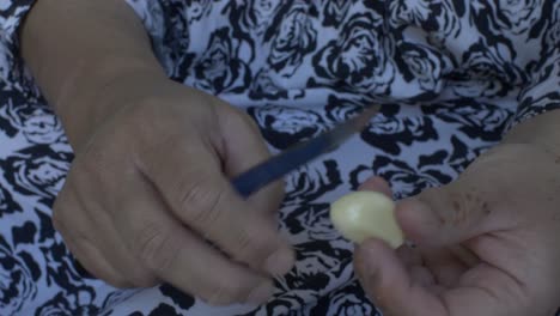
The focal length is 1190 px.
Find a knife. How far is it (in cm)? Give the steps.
Pixel: (299, 155)
Endpoints: (236, 189), (379, 107)
Apparent span = √((379 − 236)² + (189 − 107)²) = 165 px
Real span ≈ 8.2 cm
Distance from the camera = focal length × real span / apparent span = 1190 × 8.2 / 165 = 59.1 cm
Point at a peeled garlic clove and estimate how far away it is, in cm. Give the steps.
Pixel: (366, 218)
Endpoints: (330, 206), (403, 236)
Apparent span = √((403 − 330)² + (236 − 206)²) = 79 px
Real span ≈ 4.1 cm
Distance from the camera = focal length × real span / apparent span = 1190 × 4.1 / 79 = 61.8 cm
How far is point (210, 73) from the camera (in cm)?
87.7
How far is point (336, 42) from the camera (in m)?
0.834
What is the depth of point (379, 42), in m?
0.829
